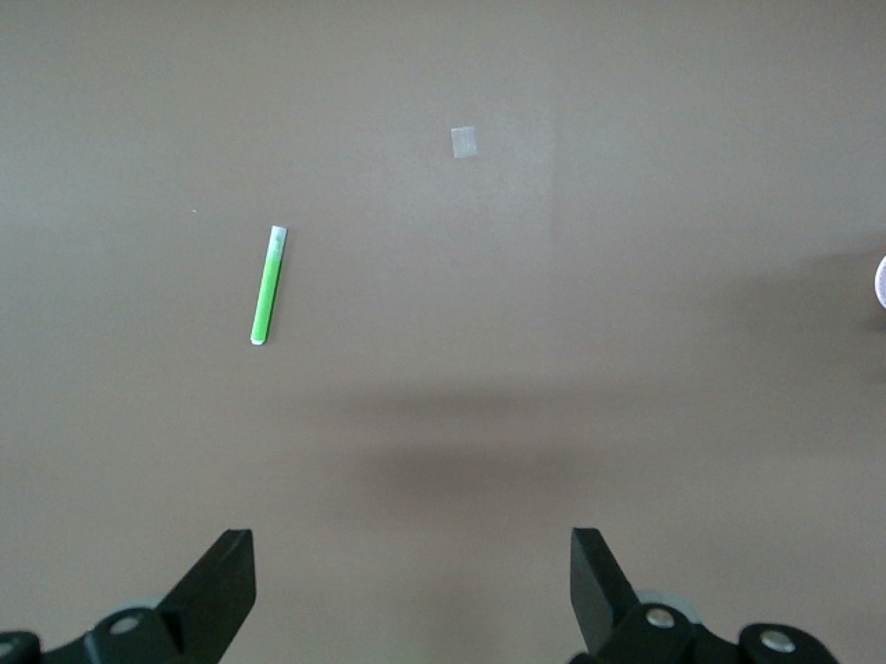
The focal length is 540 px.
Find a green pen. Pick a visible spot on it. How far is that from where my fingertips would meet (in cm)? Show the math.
Where the fingertips would meet: pixel (413, 540), depth ≈ 16.4 cm
Green pen: pixel (267, 285), depth ≈ 57.9 cm
Forward = object depth − fingertip depth = 57.9 − 16.4 = 41.5 cm
Right of the fingertips ≈ -18.3 cm
Down from the fingertips ≈ -11.9 cm
Straight-line distance = √(forward² + right² + down²) = √(41.5² + (-18.3)² + (-11.9)²) = 46.9 cm
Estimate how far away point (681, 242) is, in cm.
54.2
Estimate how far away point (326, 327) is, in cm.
58.3
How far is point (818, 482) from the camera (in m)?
0.56
